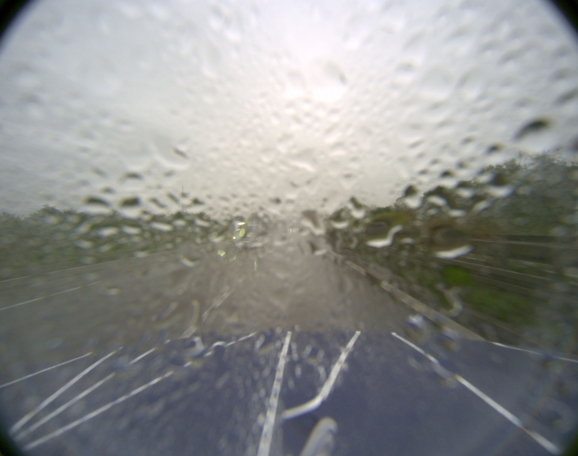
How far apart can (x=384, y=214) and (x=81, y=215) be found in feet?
373

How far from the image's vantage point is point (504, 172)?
99.5 feet

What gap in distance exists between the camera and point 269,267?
336 inches

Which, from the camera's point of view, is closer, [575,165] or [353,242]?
[353,242]

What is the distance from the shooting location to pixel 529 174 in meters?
29.6

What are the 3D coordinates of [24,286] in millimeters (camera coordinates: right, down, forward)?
(-8824, 1873, 6744)

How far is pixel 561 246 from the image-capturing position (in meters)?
4.17

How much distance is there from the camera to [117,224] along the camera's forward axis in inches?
922

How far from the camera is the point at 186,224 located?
38454mm

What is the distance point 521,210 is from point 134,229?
155 ft

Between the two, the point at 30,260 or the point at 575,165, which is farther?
the point at 575,165

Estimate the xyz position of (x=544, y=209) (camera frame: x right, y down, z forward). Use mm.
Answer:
(28734, -2325, 22952)

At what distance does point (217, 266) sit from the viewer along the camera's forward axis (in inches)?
349

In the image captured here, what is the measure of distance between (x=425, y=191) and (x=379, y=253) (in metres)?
50.2

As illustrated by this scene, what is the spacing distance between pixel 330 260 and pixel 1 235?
2090 centimetres

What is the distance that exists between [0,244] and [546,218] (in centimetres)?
4643

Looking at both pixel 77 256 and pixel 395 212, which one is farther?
pixel 395 212

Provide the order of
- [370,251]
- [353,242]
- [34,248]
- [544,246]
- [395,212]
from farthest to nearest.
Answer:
[395,212]
[34,248]
[353,242]
[370,251]
[544,246]

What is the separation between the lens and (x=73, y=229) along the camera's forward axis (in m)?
17.5

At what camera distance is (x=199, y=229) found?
40.5 meters

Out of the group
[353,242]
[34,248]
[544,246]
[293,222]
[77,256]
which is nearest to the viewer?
[544,246]

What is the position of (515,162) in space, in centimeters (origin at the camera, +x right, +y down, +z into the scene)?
(3337, -1007, 3012)

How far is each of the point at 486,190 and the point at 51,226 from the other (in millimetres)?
51373
